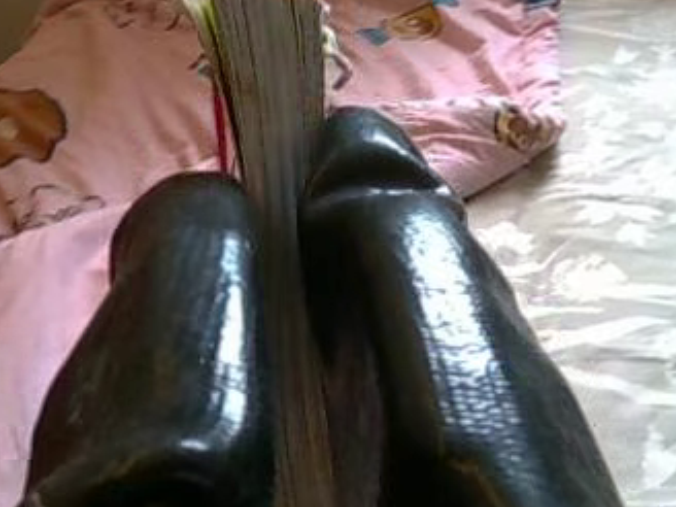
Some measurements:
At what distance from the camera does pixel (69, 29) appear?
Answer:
Somewhere near 41.2 in.
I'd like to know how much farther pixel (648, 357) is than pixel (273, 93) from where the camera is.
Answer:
Around 20.7 in, I think.
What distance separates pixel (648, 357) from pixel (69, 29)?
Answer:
31.6 in or so.
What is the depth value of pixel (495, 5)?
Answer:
Depth: 41.0 in.
